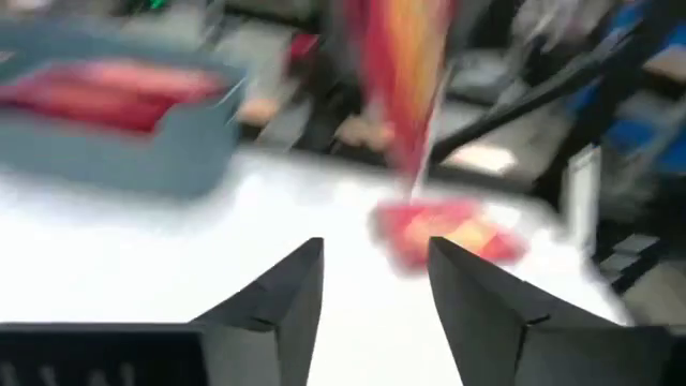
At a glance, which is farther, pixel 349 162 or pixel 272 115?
pixel 272 115

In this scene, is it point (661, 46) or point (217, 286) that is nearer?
point (217, 286)

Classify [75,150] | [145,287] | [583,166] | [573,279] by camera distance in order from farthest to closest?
[583,166], [573,279], [75,150], [145,287]

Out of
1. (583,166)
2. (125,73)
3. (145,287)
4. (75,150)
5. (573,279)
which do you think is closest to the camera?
(145,287)

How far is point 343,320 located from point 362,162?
26.3 centimetres

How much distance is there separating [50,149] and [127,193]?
0.074 meters

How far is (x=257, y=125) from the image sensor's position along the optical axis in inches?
20.53

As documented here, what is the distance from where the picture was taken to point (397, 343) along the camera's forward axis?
28.8 centimetres

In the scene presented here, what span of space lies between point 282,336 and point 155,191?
352 mm

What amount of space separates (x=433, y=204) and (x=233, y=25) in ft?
2.165

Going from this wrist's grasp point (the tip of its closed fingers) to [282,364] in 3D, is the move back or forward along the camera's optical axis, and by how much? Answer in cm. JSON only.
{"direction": "back", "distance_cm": 5.0}

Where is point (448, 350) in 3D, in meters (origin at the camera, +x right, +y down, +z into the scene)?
(0.087, 0.130, 0.293)

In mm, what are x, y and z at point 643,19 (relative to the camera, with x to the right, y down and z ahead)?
(337, -200, 390)

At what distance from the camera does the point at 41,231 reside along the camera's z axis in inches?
12.06

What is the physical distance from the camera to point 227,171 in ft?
1.448

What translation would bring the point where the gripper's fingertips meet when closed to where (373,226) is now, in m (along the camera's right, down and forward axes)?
(0.022, 0.016, 0.299)

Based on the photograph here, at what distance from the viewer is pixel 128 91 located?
0.351 meters

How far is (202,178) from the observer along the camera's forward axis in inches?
14.81

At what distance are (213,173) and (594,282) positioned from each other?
460mm

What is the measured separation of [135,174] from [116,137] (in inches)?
1.69

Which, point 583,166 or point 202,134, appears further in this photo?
point 583,166

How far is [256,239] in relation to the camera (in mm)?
354

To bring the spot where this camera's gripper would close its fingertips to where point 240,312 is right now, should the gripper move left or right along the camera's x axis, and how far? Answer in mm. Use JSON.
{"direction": "left", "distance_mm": 29}

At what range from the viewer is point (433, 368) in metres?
0.276

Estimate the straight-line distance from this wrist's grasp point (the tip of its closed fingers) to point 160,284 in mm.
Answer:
249

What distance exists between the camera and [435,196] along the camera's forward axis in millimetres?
489

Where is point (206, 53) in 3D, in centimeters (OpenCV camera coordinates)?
(-17.7, -18.2, 43.8)
